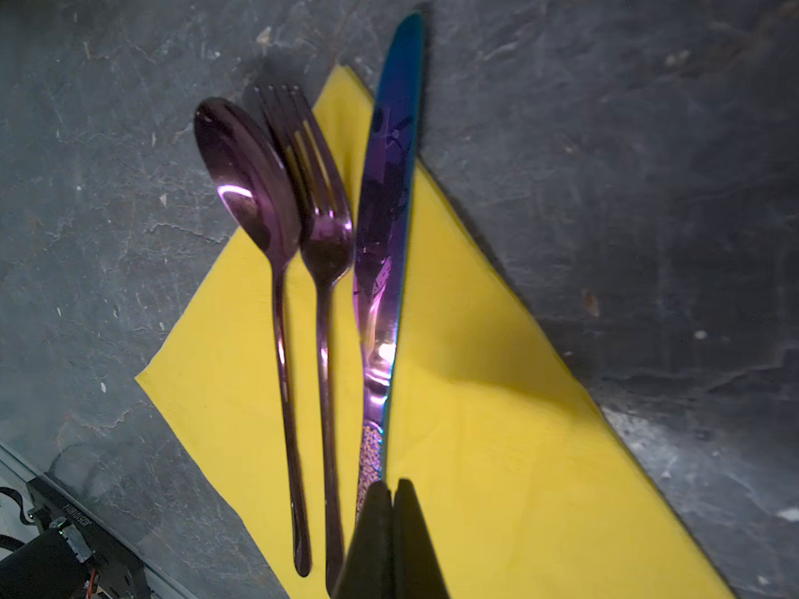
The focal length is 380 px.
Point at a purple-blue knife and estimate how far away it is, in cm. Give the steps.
Pixel: (381, 232)
Endpoints: (357, 509), (400, 24)
Size in pixels = √((400 - 357)² + (509 - 24)²) = 487 px
True size ≈ 16.3 cm
Distance from the camera = focal length × true size / size in pixels = 380 × 16.3 / 487 = 12.7 cm
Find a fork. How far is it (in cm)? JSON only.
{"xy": [292, 123], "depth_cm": 11.6}
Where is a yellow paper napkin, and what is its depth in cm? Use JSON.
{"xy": [571, 558], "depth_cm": 12.2}
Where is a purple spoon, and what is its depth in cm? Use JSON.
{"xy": [244, 165], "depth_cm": 11.7}
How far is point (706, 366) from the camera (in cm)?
9.2
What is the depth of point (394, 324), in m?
0.126
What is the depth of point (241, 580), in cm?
23.9
